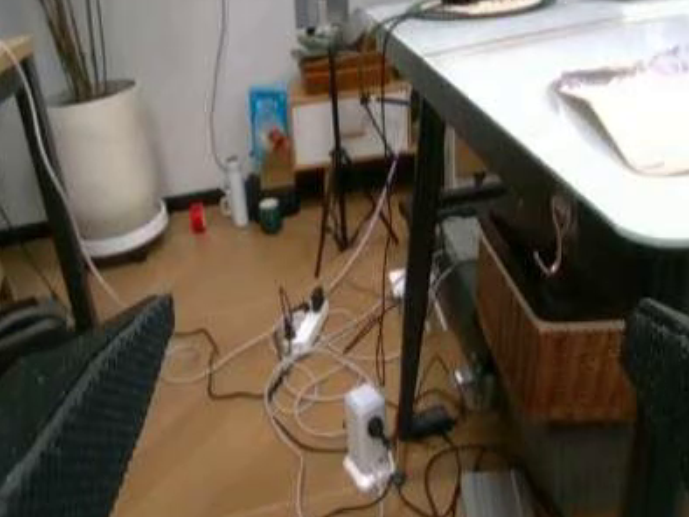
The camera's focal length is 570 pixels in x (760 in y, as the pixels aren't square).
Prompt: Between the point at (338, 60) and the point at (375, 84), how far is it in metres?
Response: 0.17

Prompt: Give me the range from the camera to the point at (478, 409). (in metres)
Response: 1.41

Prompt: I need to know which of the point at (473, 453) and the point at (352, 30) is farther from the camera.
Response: point at (352, 30)

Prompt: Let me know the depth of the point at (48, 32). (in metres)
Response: 2.40

